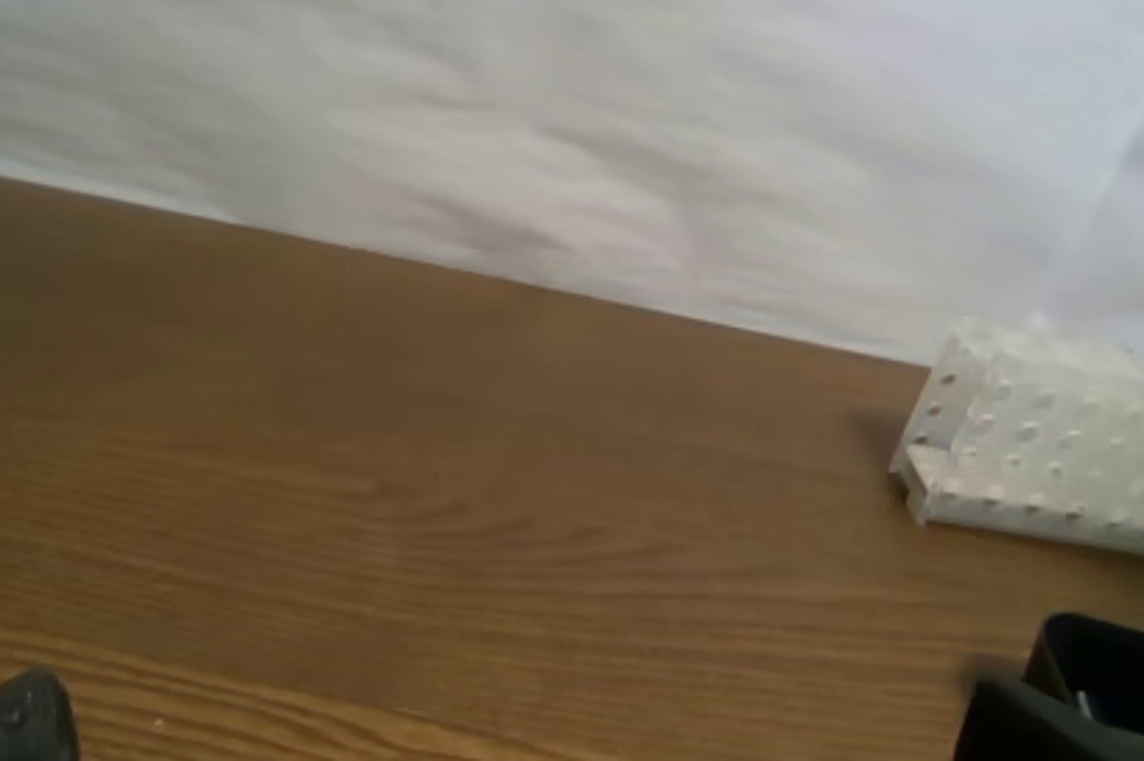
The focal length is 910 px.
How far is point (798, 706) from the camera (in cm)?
33.9
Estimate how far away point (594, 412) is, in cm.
50.3
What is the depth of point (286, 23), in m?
0.576
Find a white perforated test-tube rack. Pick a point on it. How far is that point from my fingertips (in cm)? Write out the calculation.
Where the fingertips would meet: at (511, 732), depth ≈ 9.6 cm
White perforated test-tube rack: at (1083, 446), depth ≈ 44.1 cm
Ahead = object depth − fingertip depth = 44.1 − 9.6 = 34.5 cm
Right of the fingertips ≈ 28.1 cm
Down from the fingertips ≈ -1.2 cm
Distance = √(ahead² + right² + down²) = √(34.5² + 28.1² + (-1.2)²) = 44.5 cm
